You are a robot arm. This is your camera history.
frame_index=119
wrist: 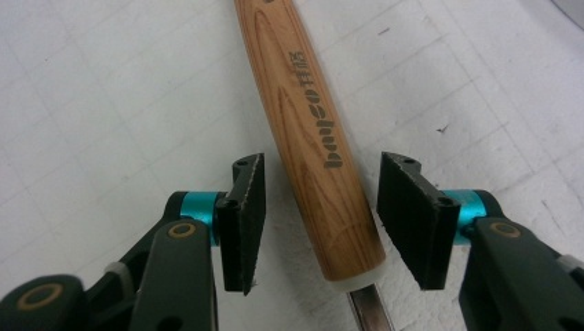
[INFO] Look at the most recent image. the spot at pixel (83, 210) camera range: 11.2 centimetres
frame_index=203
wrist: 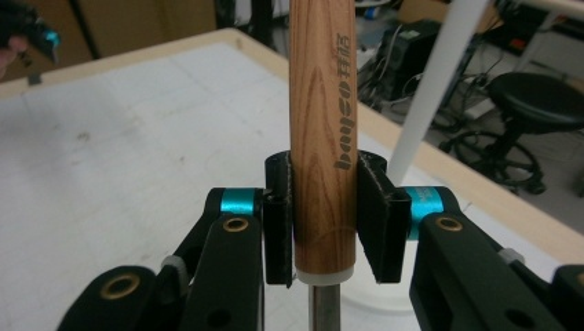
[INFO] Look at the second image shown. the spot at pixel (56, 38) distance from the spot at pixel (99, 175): 16.2 centimetres
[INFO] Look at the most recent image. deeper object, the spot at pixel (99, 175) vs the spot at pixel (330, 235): the spot at pixel (99, 175)
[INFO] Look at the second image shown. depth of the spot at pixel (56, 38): 33.2 centimetres
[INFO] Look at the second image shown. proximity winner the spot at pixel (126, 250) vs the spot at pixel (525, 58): the spot at pixel (126, 250)
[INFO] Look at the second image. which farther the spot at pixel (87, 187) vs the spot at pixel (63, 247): the spot at pixel (87, 187)
